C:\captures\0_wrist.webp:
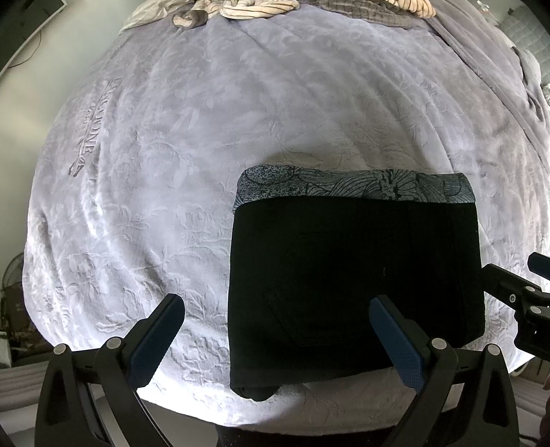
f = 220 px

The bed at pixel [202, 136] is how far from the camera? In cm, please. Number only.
28.4
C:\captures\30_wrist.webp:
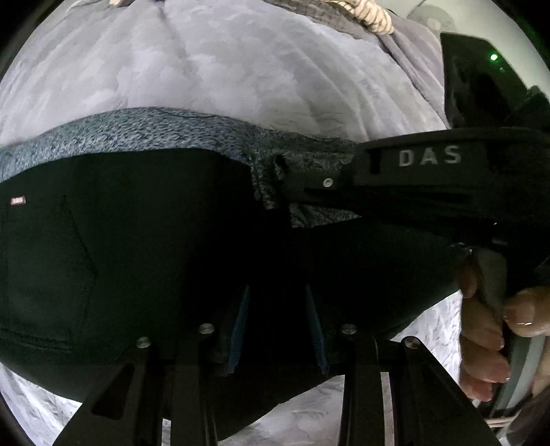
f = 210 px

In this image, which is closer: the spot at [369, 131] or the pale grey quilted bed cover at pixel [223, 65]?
pale grey quilted bed cover at pixel [223, 65]
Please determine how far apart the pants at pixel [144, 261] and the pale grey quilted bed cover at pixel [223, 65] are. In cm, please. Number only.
17.5
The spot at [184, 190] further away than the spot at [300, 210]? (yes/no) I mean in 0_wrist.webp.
Yes.
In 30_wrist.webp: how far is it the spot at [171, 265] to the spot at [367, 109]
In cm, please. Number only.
24.0
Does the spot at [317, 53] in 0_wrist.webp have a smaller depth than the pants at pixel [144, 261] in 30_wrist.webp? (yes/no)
No.
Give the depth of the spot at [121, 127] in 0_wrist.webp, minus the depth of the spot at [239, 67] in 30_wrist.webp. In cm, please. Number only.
16.1
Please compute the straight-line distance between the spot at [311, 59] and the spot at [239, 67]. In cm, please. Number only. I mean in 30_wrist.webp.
9.9
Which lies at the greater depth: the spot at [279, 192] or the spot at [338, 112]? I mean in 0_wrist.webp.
spot at [338, 112]
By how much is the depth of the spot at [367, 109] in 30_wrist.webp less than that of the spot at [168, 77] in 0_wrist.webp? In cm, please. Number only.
13.5
